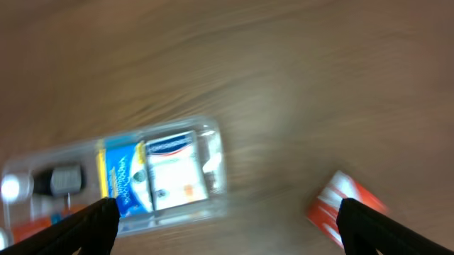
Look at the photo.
**Question:** In a 1x2 grid whose cells are indexed by decreasing x, which cell contains the red box seen at (342, 188), column 0 or column 1? Format: JSON
**Answer:** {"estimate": "column 0"}

**Question:** Swinging the camera right or left: which one points it more away from the red box seen at (342, 188)? Format: JSON
**Answer:** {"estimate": "left"}

